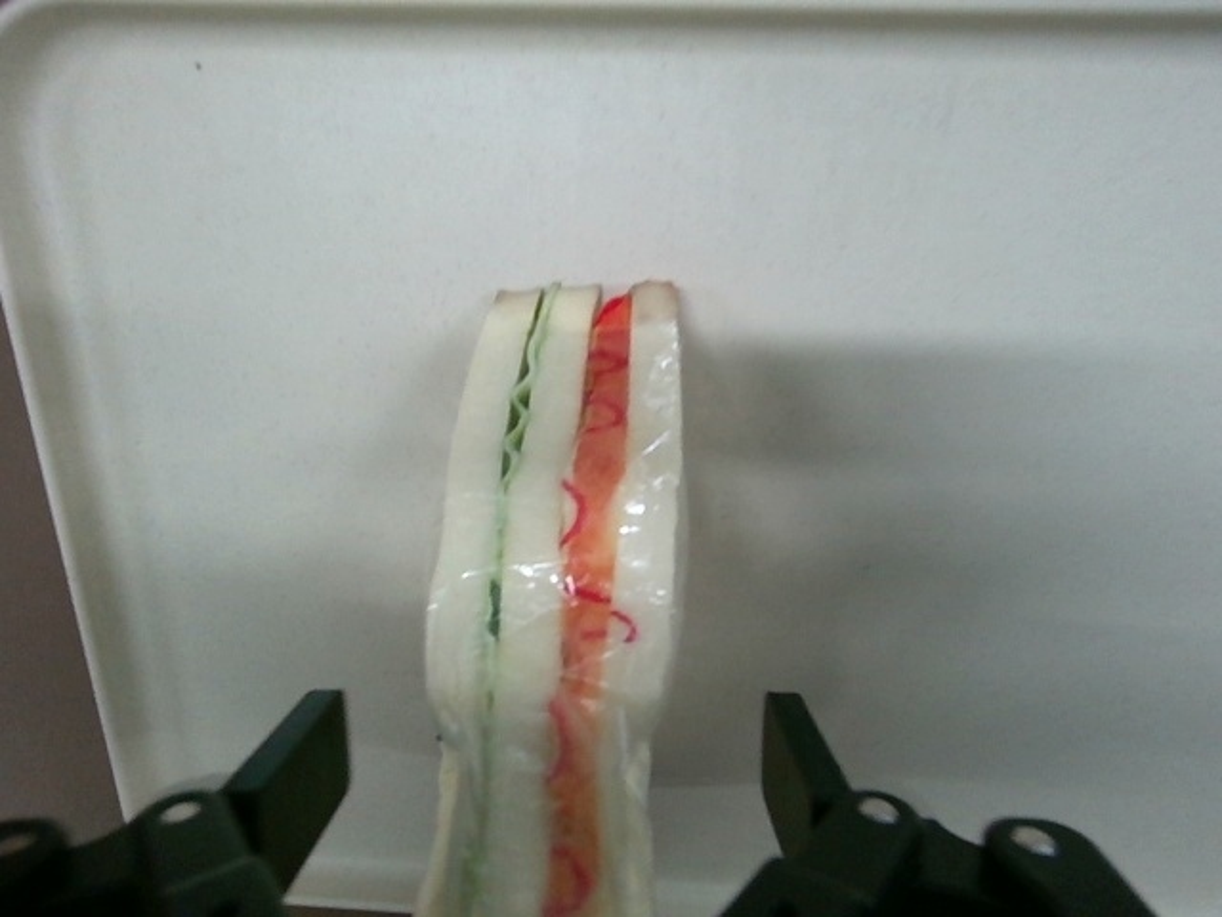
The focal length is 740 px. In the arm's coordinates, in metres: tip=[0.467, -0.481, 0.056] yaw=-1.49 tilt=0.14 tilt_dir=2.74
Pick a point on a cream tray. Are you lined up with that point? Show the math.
Cream tray: pixel (955, 287)
Where the gripper would land: (561, 705)
Offset right in the picture ≈ 0.093 m
Offset up in the picture ≈ 0.086 m
Picture right, in the arm's axes = (cos(yaw), sin(yaw)) = (cos(-1.49), sin(-1.49)) = (0.081, -0.997)
Picture up, in the arm's axes = (-sin(yaw), cos(yaw)) = (0.997, 0.081)
Move = offset right · picture right + offset up · picture up = 0.093 · (0.081, -0.997) + 0.086 · (0.997, 0.081) = (0.093, -0.086) m
Target = tip + move = (0.467, -0.481) + (0.093, -0.086) = (0.560, -0.567) m
Length of the move = √(0.093² + (-0.086)²) = 0.127 m
Lined up (within 0.02 m)? 0.127 ≥ 0.02, so no
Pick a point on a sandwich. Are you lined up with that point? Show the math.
Sandwich: pixel (564, 535)
Where the gripper would land: (561, 705)
Offset right in the picture ≈ 0.004 m
Offset up in the picture ≈ 0.046 m
Picture right, in the arm's axes = (cos(yaw), sin(yaw)) = (cos(-1.49), sin(-1.49)) = (0.081, -0.997)
Picture up, in the arm's axes = (-sin(yaw), cos(yaw)) = (0.997, 0.081)
Move = offset right · picture right + offset up · picture up = 0.004 · (0.081, -0.997) + 0.046 · (0.997, 0.081) = (0.046, 0.000) m
Target = tip + move = (0.467, -0.481) + (0.046, 0.000) = (0.513, -0.481) m
Length of the move = √(0.046² + 0.000²) = 0.046 m
Lined up (within 0.02 m)? 0.046 ≥ 0.02, so no
